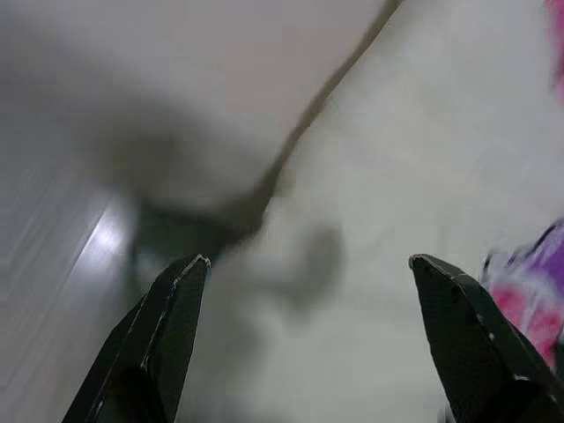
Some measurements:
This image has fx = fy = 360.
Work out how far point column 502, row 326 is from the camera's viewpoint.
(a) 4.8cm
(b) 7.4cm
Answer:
b
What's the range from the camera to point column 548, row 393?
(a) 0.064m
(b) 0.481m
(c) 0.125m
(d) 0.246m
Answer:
a
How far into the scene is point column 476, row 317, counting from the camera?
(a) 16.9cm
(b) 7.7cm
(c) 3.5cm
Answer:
b
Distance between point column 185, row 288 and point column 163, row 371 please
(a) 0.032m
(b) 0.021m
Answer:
b
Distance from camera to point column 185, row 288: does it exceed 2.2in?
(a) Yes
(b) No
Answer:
a
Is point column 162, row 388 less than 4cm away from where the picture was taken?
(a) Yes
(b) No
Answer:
b
